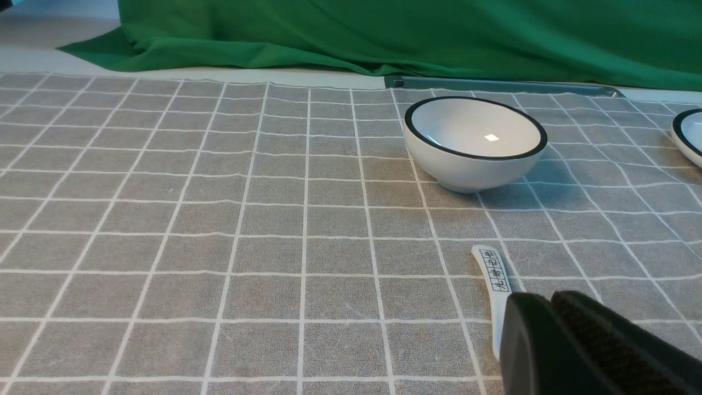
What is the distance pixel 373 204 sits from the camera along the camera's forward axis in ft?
1.272

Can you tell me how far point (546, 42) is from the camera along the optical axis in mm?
614

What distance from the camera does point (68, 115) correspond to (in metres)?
0.468

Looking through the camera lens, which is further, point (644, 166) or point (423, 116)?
point (644, 166)

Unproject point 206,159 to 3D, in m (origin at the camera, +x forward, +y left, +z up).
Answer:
(0.425, 0.125, 0.038)

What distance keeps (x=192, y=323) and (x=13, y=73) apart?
430 millimetres

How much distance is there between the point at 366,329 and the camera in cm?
28.7

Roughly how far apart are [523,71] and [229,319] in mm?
505

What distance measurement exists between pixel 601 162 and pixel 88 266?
1.434 ft

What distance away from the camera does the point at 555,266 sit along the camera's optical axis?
0.345m

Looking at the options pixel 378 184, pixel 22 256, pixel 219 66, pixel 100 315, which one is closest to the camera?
pixel 100 315

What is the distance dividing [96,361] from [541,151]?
0.324 metres

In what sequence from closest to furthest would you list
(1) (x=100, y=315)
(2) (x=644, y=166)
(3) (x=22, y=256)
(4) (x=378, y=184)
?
(1) (x=100, y=315) < (3) (x=22, y=256) < (4) (x=378, y=184) < (2) (x=644, y=166)

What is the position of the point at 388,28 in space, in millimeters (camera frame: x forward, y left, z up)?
(600, -42, 212)

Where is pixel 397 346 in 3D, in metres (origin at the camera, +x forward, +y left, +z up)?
(0.279, -0.025, -0.080)

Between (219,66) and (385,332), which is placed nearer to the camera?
(385,332)

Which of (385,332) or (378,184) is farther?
(378,184)

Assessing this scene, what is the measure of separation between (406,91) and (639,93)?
12.06 inches

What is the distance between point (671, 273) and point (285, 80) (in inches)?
16.68

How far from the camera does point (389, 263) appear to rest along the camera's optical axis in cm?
33.5

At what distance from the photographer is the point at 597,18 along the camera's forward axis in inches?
23.91

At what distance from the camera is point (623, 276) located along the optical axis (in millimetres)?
342

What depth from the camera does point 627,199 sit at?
0.424 m
